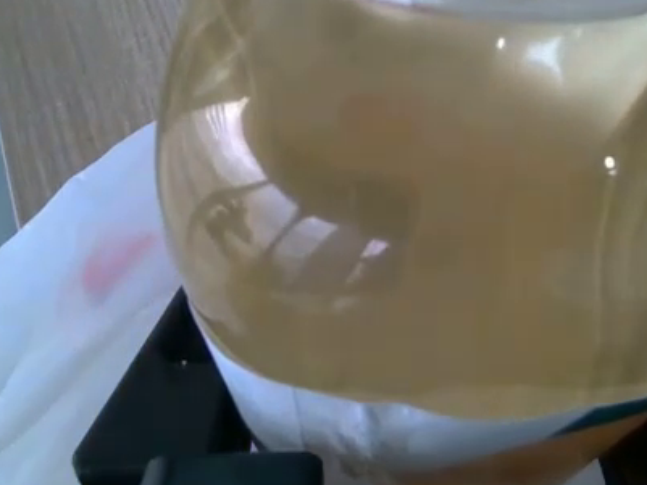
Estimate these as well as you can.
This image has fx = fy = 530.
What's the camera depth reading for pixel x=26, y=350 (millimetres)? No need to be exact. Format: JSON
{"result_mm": 176}
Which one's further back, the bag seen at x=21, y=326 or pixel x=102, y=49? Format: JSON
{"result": "pixel x=102, y=49"}
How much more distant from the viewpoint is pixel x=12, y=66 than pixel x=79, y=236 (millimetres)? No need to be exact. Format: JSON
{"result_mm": 39}
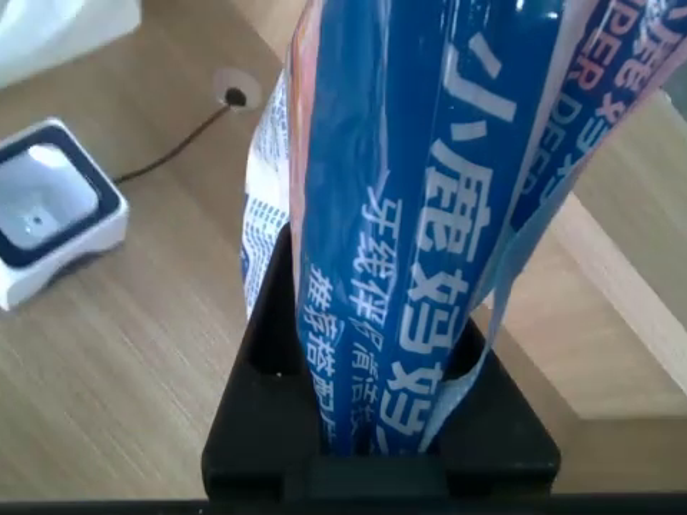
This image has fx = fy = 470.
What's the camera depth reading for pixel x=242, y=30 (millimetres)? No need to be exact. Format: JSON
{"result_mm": 526}
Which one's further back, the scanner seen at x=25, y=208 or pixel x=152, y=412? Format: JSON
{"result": "pixel x=152, y=412"}
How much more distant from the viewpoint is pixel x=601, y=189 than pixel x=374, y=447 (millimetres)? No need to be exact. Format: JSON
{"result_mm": 216}
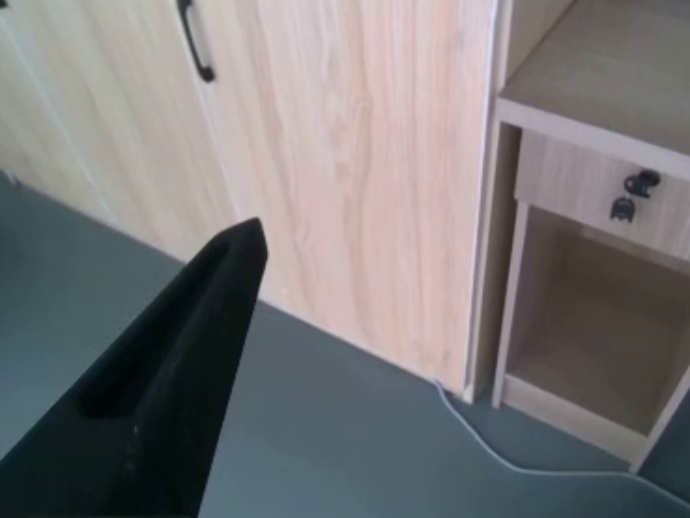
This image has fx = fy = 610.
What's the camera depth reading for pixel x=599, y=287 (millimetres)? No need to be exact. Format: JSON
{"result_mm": 1116}
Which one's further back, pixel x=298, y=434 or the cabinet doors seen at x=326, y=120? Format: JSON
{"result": "pixel x=298, y=434"}
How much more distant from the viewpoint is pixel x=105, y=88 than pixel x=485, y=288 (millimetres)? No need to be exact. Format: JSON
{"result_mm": 166}
